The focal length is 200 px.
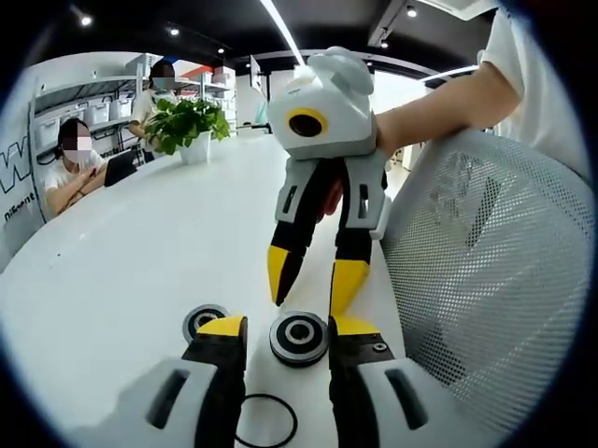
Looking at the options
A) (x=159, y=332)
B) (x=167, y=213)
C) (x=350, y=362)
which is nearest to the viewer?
(x=350, y=362)

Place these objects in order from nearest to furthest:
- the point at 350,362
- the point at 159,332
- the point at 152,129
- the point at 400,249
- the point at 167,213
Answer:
the point at 350,362 < the point at 159,332 < the point at 400,249 < the point at 167,213 < the point at 152,129

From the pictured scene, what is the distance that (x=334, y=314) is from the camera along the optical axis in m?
0.122

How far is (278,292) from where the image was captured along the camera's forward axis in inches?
6.11

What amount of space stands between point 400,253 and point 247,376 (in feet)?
0.665

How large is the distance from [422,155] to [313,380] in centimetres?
29.1

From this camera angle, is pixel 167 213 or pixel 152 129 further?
pixel 152 129

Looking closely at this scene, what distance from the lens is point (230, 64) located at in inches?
141.84

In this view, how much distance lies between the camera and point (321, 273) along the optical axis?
19.8cm

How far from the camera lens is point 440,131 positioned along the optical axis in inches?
6.86

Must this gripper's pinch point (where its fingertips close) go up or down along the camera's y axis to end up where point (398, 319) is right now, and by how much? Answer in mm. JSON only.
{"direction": "down", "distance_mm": 23}

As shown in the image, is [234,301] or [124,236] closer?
[234,301]

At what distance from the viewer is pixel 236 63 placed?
363.8 centimetres

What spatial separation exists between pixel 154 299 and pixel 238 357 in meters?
0.148

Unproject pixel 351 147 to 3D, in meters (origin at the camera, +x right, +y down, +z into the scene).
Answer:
(0.042, -0.059, 0.133)

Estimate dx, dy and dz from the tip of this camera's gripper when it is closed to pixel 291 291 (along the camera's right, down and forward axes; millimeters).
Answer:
(-6, 2, 62)

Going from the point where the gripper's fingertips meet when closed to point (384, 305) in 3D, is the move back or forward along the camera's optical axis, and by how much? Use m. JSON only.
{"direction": "forward", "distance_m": 0.042}

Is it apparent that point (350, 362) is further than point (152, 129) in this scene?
No

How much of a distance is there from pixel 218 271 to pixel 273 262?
79 millimetres

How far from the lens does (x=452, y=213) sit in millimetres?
155

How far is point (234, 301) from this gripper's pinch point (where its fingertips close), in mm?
78

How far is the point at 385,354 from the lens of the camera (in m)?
0.065

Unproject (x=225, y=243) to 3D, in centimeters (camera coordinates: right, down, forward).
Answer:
(-8.9, 2.0, 24.4)

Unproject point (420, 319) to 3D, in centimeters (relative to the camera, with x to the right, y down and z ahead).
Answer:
(11.5, 8.5, 14.1)

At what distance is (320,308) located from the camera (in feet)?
0.527

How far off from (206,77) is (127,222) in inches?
148.49

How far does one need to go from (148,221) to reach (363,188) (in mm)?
362
